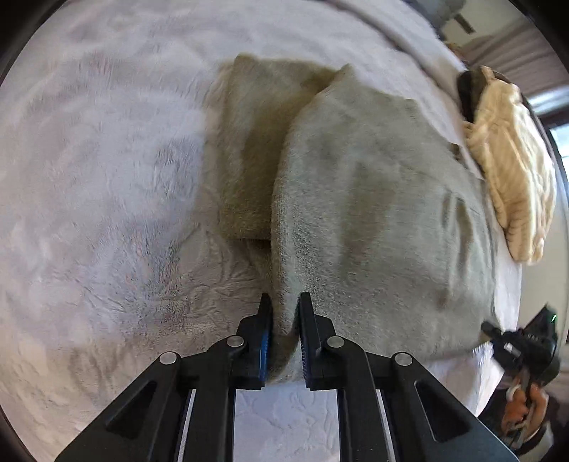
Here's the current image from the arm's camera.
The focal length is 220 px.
By my estimate, the point at column 297, row 421 is 0.120 m from the camera.
The z-distance from the camera to the point at column 200, row 343 is 0.112 m.
The point at column 195, row 256 appears at a camera distance of 0.121 m.
The nearer to the camera, of the point at column 155, row 189 and the point at column 431, row 122, is the point at column 155, row 189.
